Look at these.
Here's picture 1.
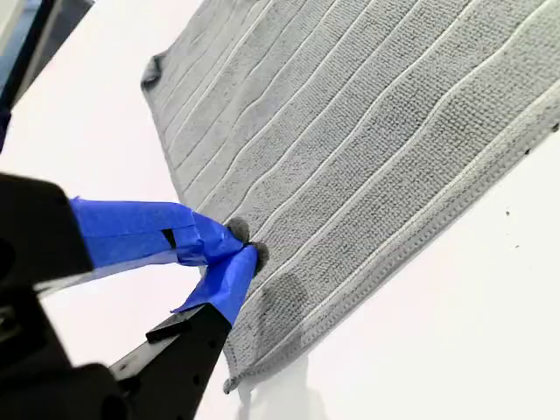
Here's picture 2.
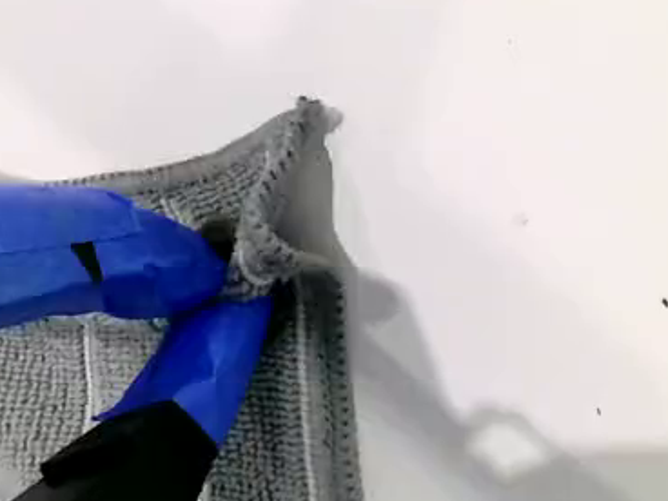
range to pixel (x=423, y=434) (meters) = 0.139
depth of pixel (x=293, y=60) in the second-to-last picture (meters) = 0.199
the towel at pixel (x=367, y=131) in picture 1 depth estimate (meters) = 0.155
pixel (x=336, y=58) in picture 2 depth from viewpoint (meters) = 0.143
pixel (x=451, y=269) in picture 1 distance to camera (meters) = 0.119
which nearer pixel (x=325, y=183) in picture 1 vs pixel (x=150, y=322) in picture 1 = pixel (x=325, y=183) in picture 1
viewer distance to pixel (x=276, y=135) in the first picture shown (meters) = 0.190
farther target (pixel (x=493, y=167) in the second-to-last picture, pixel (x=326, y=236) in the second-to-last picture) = pixel (x=326, y=236) in the second-to-last picture
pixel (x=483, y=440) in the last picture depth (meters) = 0.135
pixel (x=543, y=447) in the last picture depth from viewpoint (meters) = 0.131
